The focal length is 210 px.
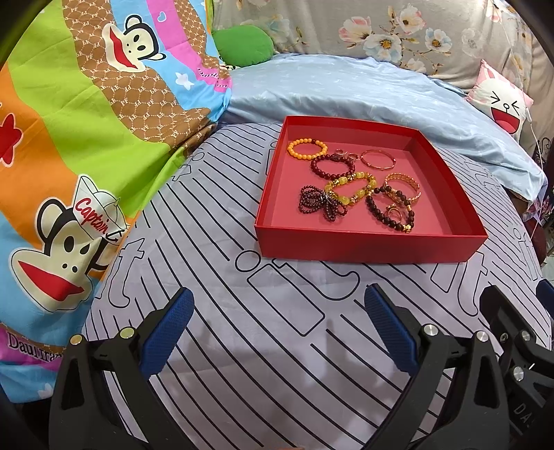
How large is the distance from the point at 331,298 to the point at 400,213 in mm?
134

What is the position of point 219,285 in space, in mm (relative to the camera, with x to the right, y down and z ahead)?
(-55, 58, 192)

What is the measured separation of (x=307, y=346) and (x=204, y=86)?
0.601m

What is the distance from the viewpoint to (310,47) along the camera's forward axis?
85.3 centimetres

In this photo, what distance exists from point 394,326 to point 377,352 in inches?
3.99

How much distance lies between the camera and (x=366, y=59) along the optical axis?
0.814 meters

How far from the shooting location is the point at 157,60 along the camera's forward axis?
13.07 inches

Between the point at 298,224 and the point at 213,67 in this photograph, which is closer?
the point at 298,224

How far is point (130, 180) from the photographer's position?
276 millimetres

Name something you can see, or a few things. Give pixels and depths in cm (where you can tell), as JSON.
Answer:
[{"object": "bunched dark strand", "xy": [320, 203]}, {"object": "thin gold bangle", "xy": [377, 158]}, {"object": "shallow red box", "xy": [367, 244], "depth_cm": 16.8}, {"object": "cartoon monkey blanket", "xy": [69, 138]}]

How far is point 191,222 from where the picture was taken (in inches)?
9.65

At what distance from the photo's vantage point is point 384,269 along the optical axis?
188 millimetres

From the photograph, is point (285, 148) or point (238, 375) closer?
point (238, 375)

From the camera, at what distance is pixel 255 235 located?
0.746 ft

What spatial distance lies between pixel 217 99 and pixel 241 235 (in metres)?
0.393

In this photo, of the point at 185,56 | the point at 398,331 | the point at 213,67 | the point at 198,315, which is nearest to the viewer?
the point at 398,331

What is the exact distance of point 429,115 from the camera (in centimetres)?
38.8

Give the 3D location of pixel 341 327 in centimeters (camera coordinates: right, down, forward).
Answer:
(5.4, 8.6, 15.9)
